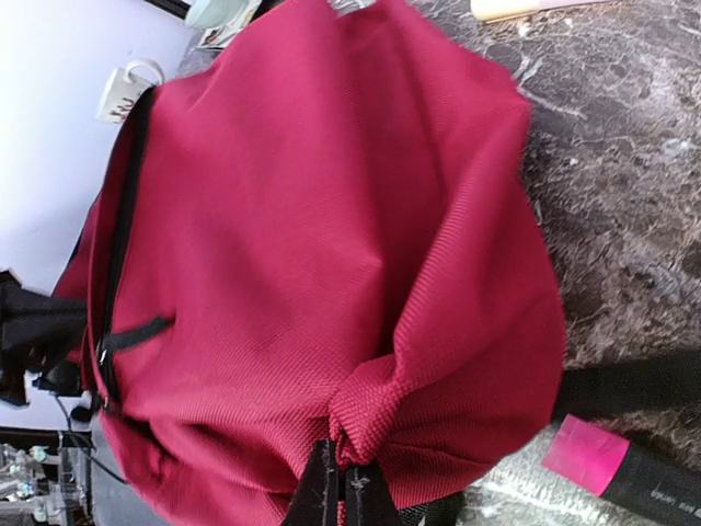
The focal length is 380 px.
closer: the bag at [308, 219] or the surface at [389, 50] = bag at [308, 219]
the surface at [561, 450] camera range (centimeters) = 12.6
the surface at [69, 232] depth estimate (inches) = 24.5
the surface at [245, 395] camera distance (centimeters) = 11.9
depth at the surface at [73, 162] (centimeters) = 60.8
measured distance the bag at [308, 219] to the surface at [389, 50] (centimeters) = 11.7
